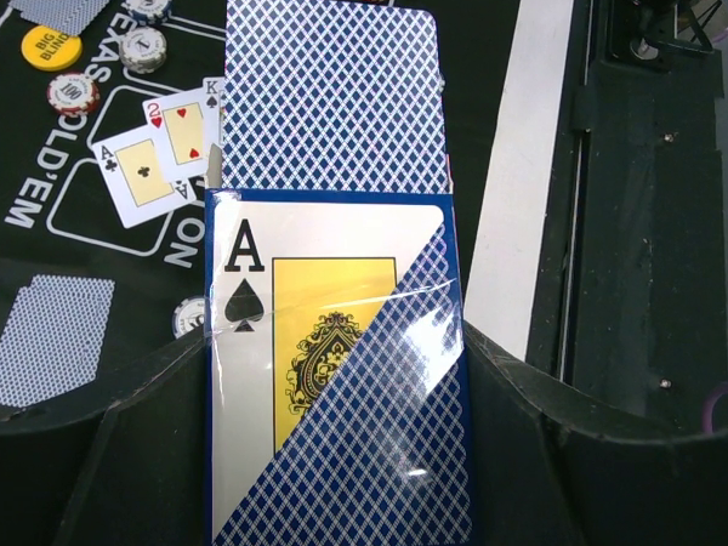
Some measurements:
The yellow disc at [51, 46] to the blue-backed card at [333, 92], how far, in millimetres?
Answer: Roughly 436 millimetres.
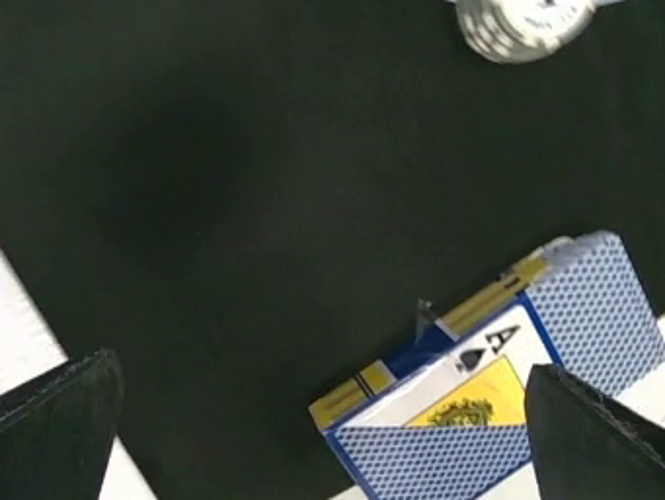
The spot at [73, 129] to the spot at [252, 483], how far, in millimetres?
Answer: Roughly 146 millimetres.
